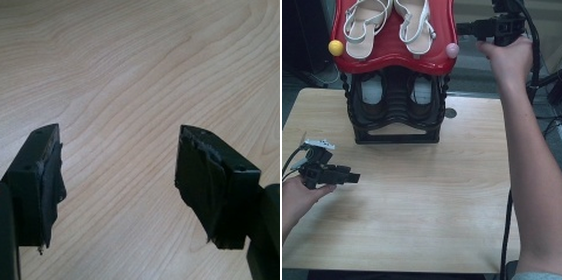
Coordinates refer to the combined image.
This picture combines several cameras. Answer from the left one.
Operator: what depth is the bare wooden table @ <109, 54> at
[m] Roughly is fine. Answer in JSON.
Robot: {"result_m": 0.21}
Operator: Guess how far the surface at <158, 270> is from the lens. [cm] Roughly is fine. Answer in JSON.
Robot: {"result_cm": 17}
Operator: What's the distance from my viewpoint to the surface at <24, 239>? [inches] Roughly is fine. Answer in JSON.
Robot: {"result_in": 3}
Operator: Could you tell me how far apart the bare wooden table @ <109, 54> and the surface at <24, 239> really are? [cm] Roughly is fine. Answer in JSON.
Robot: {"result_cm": 17}
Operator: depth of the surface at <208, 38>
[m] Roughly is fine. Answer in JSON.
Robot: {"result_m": 0.29}
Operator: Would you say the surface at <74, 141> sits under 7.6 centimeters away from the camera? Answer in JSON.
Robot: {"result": false}
